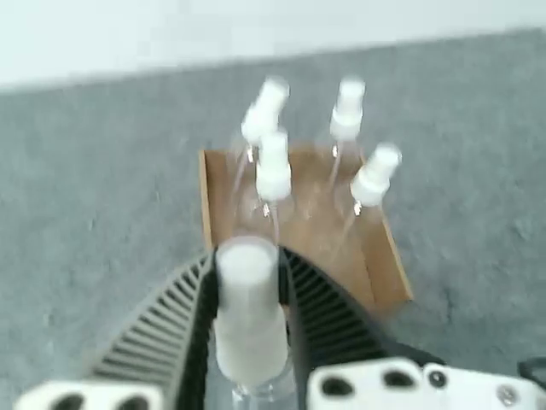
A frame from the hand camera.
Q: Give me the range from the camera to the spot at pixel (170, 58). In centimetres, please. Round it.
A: 48cm
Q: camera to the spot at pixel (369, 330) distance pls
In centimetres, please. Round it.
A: 9cm
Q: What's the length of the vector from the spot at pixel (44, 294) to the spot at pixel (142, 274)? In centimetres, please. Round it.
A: 8cm
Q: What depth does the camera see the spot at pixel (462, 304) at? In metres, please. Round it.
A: 0.33m
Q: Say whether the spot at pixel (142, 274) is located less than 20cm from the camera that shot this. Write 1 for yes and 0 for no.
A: 0
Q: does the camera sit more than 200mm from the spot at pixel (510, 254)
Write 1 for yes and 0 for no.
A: 1
